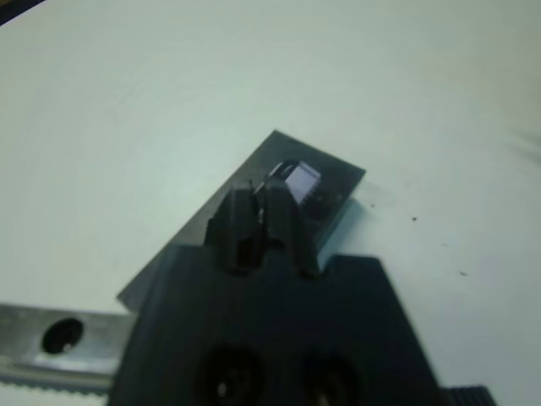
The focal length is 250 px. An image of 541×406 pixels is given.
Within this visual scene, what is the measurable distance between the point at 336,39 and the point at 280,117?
0.10 meters

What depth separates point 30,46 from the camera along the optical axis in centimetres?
28.7

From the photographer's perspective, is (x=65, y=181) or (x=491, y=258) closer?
(x=491, y=258)

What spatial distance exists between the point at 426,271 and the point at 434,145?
0.08 meters

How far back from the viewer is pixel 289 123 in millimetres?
175

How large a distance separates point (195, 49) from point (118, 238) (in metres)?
0.19

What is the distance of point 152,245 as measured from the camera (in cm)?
14.2

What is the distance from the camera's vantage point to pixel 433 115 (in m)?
0.16

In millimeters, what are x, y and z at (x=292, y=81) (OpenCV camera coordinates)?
(29, -97, 196)

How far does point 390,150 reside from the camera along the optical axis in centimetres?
15.4

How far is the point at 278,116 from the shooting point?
0.18 metres

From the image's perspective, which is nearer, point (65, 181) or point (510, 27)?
point (65, 181)

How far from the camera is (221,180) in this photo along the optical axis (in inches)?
6.25

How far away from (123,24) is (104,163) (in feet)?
0.67

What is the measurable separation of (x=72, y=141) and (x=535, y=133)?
319 mm

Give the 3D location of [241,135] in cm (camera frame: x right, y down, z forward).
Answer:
(-1.0, -4.8, 17.5)

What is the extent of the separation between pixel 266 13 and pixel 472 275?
278mm

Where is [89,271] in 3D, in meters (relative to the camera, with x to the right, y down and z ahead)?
(-0.093, 0.038, 0.139)

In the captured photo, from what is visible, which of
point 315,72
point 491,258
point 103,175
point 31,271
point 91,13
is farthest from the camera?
point 91,13

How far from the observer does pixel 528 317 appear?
4.03 inches

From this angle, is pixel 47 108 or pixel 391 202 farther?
pixel 47 108

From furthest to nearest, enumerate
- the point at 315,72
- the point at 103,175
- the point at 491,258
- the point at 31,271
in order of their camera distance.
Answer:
the point at 315,72, the point at 103,175, the point at 31,271, the point at 491,258

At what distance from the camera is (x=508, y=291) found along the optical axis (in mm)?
109
